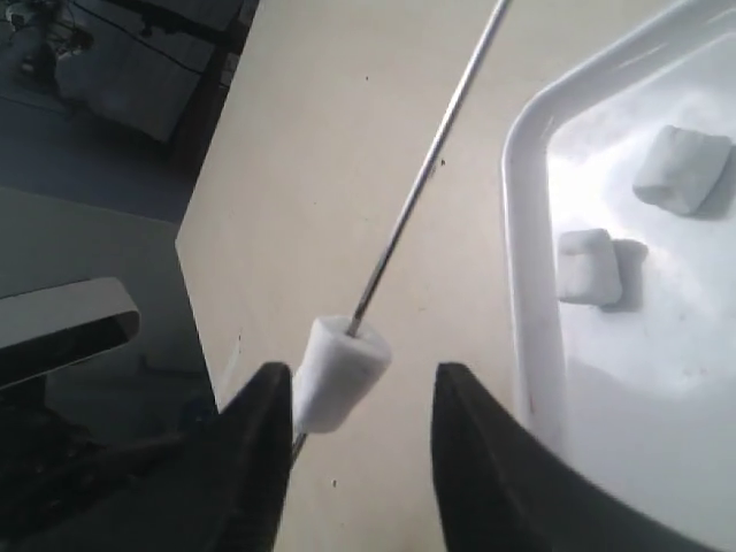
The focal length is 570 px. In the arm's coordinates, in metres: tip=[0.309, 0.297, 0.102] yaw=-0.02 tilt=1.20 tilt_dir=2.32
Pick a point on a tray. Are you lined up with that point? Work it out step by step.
Tray: pixel (625, 388)
Where the gripper would land, going straight down: (678, 429)
Gap right in the image ~ -0.016 m
Gap up in the image ~ 0.014 m
Image right, in the arm's axes = (cos(yaw), sin(yaw)) = (cos(-0.02), sin(-0.02)) = (1.000, -0.020)
Image up, in the arm's axes = (-sin(yaw), cos(yaw)) = (0.020, 1.000)
Move = gap right * image right + gap up * image up = -0.016 * (1.000, -0.020) + 0.014 * (0.020, 1.000) = (-0.016, 0.014) m
New position = tip + move = (0.309, 0.297) + (-0.016, 0.014) = (0.293, 0.311) m
Distance to move = sqrt((-0.016)**2 + 0.014**2) = 0.021 m
Lined up (within 0.02 m)? 0.021 >= 0.02, so no
